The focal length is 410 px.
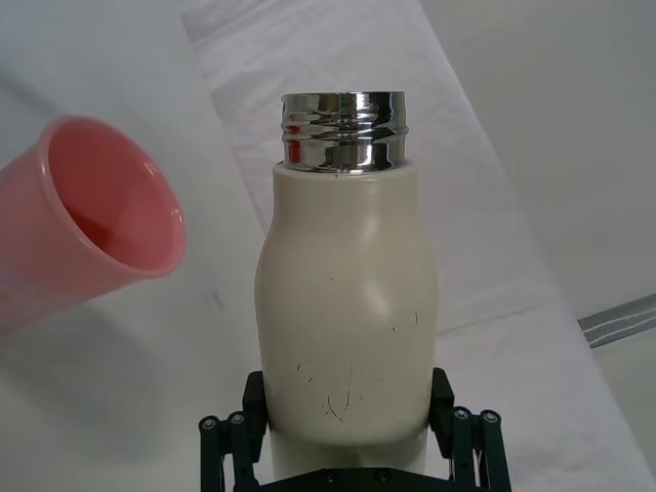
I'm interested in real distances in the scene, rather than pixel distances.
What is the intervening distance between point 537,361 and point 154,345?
43.5cm

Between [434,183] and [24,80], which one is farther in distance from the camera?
[434,183]

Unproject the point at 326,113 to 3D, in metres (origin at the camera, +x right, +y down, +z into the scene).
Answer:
(-0.002, -0.040, 0.117)

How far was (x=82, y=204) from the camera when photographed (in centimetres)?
18.0

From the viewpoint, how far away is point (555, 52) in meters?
0.69

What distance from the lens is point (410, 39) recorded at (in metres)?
0.54

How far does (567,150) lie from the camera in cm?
69.4

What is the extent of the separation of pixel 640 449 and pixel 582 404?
0.08 m

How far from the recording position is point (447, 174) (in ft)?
1.70

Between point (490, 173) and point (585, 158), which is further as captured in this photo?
point (585, 158)

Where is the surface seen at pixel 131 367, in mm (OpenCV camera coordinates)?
(-115, 66, 230)

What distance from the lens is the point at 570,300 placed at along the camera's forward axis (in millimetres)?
691

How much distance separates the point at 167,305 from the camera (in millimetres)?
282

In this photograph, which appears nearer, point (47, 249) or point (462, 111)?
point (47, 249)

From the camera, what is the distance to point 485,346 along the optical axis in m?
0.50

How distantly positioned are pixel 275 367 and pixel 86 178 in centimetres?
11.6

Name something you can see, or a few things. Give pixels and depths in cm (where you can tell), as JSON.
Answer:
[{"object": "cream-white thermos", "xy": [346, 327], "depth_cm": 12.6}, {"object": "pink cup lid", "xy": [77, 219]}]

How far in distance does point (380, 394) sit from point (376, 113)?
92 millimetres
